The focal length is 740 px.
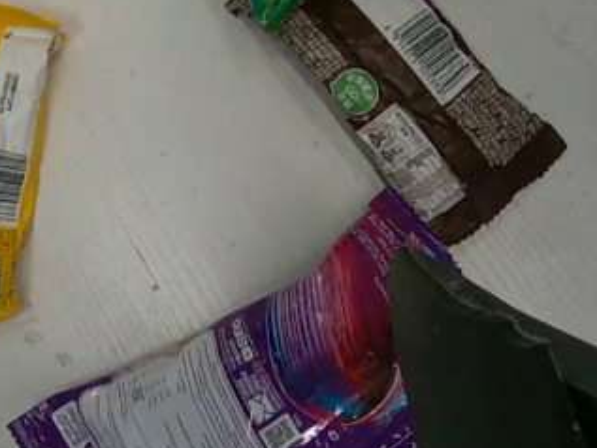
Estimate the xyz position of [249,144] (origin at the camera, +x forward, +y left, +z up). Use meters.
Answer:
(0.284, 0.019, 0.031)

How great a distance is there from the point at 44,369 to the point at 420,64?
0.187 metres

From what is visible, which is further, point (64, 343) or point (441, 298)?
point (64, 343)

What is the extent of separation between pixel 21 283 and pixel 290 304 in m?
0.117

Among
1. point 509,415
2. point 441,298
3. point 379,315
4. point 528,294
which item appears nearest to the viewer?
point 509,415

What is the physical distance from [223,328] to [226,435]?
0.036m

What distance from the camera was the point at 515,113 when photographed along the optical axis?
264 millimetres

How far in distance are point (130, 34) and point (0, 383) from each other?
15.1cm

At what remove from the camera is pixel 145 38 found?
286mm

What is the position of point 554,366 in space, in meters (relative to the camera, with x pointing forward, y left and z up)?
(0.093, -0.030, -0.017)

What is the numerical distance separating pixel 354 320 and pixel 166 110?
11.0cm

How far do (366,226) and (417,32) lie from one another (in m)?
0.070

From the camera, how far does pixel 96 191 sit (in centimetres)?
28.9

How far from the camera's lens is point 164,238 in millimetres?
287

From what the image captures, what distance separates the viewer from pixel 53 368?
29.1 centimetres

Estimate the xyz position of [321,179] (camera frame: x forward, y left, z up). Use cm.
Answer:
(28.3, -0.8, 1.7)

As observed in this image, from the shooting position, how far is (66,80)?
0.289 meters

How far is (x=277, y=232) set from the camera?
0.934 feet

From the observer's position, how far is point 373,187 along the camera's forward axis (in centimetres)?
28.2

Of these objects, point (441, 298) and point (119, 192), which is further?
point (119, 192)

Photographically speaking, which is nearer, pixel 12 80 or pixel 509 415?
pixel 509 415

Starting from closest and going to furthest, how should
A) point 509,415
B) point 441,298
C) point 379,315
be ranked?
1. point 509,415
2. point 441,298
3. point 379,315

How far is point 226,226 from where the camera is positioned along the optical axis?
286mm
